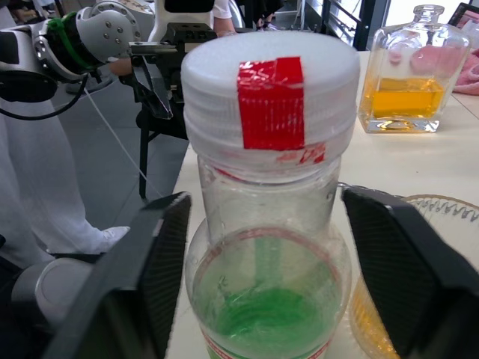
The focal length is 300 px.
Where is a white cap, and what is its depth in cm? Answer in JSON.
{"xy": [269, 83], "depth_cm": 5.5}
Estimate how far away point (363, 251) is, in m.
0.091
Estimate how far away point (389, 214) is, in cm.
7.3
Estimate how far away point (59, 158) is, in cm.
82.5
